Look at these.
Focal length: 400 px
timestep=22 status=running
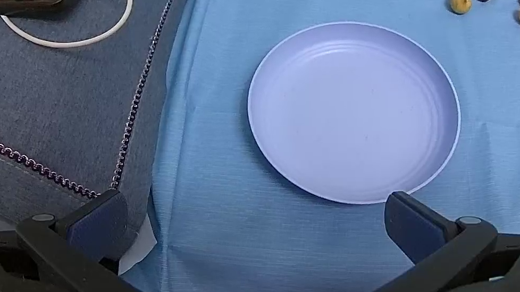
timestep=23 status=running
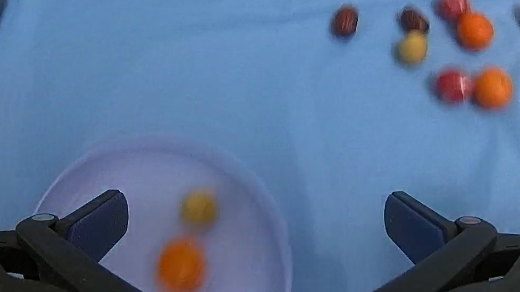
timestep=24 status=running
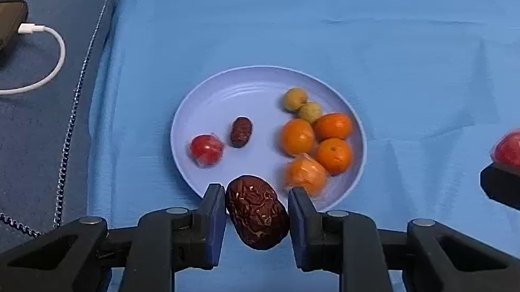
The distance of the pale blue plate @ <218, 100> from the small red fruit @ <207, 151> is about 8 centimetres.
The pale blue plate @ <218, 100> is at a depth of 45 centimetres.
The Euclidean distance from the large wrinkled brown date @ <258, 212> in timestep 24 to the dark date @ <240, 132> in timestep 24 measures 28 centimetres.
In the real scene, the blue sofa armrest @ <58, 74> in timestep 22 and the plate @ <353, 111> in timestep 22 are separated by 27 centimetres, point to point.
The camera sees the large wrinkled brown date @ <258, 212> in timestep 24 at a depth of 13 centimetres.
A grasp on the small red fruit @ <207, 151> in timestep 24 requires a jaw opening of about 4 centimetres.
